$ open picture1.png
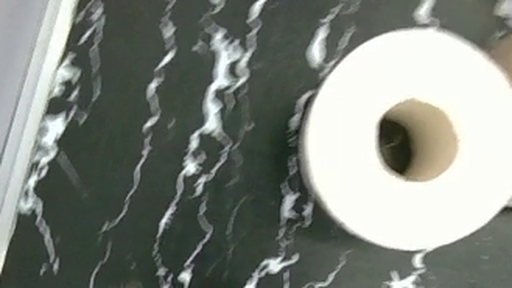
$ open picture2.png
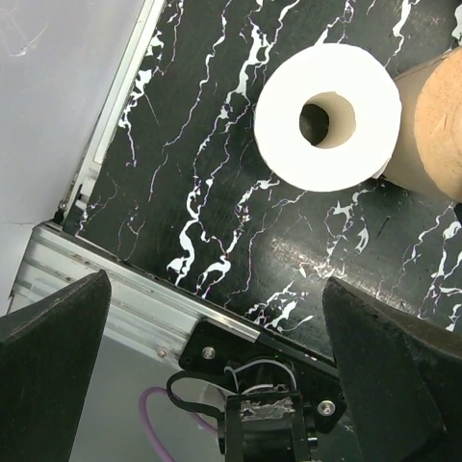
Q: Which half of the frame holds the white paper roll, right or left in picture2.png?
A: Right.
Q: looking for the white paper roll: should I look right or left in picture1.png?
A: Right.
